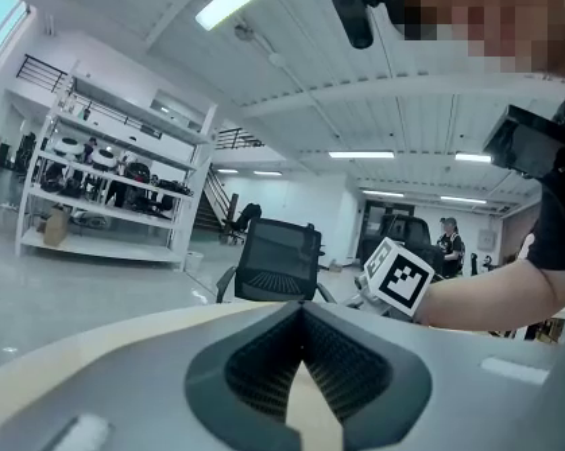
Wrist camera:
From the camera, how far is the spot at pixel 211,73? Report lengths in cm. ~269.3 centimetres
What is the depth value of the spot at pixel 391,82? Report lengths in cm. ~182.8 centimetres
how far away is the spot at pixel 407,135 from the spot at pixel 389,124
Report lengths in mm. ~436 millimetres
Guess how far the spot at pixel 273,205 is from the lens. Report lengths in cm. ~513.0 centimetres
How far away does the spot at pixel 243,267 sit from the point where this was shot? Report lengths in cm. ~120.9 centimetres
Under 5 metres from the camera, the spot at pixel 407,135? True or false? True
